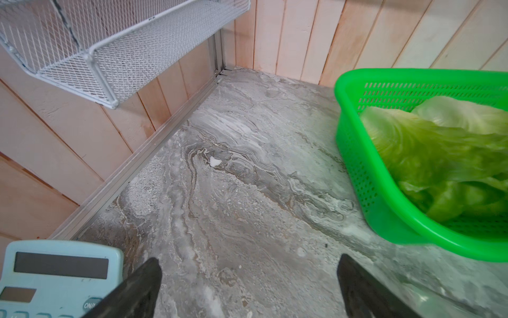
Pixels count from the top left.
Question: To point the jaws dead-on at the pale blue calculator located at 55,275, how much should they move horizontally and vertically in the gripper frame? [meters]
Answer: left 0.187 / down 0.079

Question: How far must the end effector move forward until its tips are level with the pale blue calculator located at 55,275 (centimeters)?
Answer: 4.4

